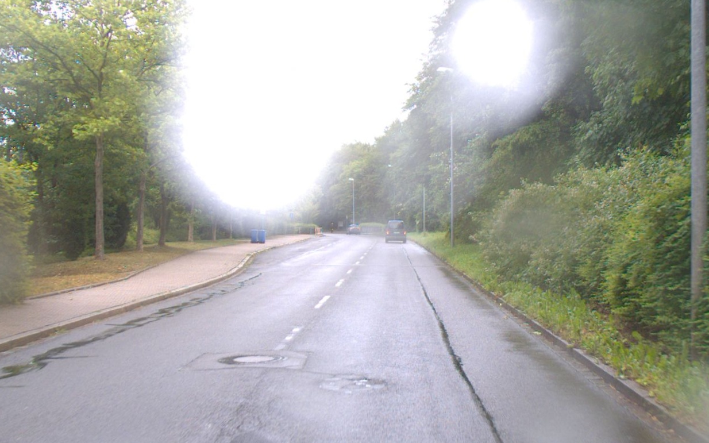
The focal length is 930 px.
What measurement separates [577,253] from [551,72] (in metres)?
21.4

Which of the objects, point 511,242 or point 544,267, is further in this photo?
point 511,242

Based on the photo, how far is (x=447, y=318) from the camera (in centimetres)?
1514

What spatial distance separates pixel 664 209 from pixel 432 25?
49.2 m

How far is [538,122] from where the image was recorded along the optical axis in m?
37.1

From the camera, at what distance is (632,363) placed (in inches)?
359

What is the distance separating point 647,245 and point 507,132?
31376 millimetres

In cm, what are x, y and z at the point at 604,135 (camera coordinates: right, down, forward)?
(827, -270, 3019)

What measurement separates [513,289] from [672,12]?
8.15m

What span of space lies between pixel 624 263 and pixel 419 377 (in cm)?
318

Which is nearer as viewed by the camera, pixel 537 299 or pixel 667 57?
pixel 667 57

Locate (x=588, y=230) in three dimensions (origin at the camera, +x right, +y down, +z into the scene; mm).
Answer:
(3924, 145, 15323)

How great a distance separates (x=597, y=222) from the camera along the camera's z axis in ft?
44.8

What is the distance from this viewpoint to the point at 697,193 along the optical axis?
8630mm

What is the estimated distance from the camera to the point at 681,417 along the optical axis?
7.02 meters

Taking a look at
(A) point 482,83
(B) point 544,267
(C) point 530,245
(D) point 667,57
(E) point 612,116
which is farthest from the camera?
(A) point 482,83

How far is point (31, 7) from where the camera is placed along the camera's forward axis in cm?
3315

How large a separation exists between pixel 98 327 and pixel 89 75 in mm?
15991

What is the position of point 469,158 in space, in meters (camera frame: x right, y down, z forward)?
(6.02, -3.16, 48.47)

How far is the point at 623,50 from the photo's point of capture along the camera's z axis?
14273 millimetres

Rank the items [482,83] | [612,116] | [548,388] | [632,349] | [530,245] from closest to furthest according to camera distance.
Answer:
[548,388] < [632,349] < [530,245] < [612,116] < [482,83]

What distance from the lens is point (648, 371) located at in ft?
28.3

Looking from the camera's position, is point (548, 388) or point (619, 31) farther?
point (619, 31)
